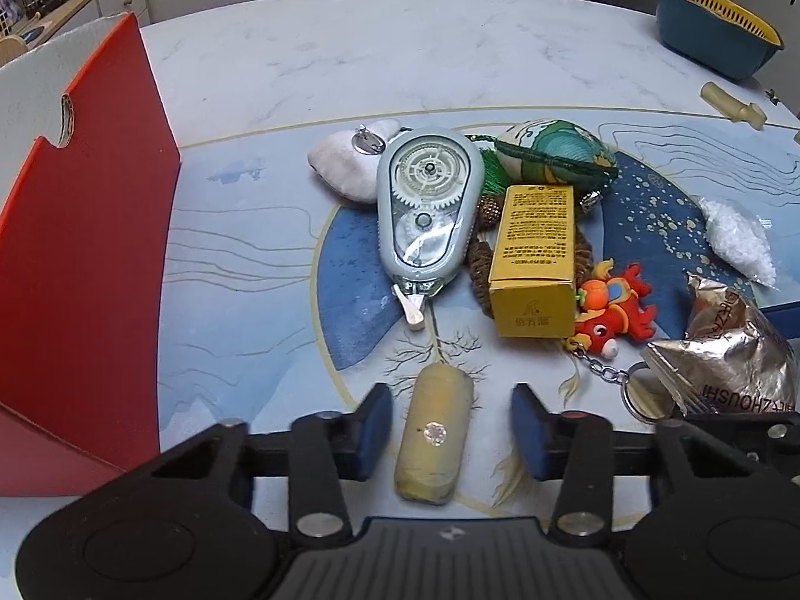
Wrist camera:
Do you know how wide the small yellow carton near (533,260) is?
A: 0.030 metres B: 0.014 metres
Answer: A: 0.030 metres
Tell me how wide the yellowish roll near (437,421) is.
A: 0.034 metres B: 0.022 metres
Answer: B: 0.022 metres
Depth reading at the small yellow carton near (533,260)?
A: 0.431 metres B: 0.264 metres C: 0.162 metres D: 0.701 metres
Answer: C: 0.162 metres
